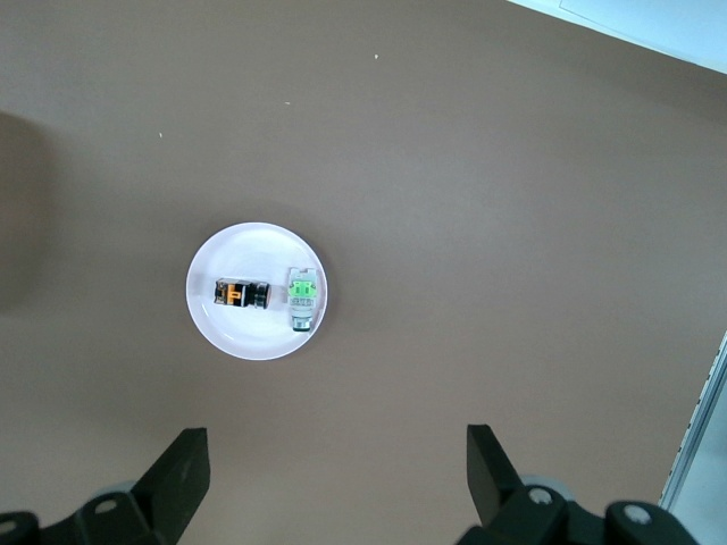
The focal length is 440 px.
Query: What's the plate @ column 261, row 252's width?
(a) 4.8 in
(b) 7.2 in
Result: (b)
